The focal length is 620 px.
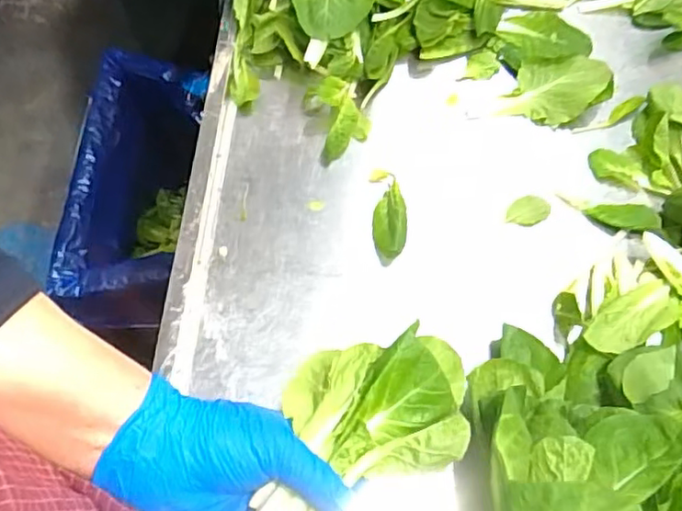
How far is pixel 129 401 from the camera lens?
32.8cm

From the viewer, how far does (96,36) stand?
177.4cm

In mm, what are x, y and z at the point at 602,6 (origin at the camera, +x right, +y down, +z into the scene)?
(314, -298, 747)

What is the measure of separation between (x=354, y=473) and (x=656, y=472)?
20.2 cm

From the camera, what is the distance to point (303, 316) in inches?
22.63

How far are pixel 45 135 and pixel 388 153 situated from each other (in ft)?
4.131

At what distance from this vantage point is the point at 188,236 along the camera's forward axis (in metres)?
0.578

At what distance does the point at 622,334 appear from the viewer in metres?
0.538

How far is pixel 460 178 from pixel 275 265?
0.215 metres

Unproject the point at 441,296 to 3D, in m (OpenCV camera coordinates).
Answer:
(0.098, 0.040, 0.608)

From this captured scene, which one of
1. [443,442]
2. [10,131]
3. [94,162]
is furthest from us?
[10,131]

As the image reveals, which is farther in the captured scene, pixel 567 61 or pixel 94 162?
pixel 94 162

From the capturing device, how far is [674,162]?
629 millimetres

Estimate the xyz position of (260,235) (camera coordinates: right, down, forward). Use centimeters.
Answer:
(-7.8, -1.9, 60.2)

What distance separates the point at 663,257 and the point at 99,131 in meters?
0.744

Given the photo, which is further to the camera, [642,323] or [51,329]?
[642,323]

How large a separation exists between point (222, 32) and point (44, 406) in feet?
1.634

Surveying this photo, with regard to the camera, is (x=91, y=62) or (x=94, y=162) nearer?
(x=94, y=162)

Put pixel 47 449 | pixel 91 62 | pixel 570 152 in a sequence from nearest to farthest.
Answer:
pixel 47 449
pixel 570 152
pixel 91 62

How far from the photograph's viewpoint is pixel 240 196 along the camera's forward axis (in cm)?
62.0

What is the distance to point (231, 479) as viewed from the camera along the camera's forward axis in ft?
1.104

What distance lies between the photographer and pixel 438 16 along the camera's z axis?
2.292 feet

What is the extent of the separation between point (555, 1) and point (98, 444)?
69.9 cm
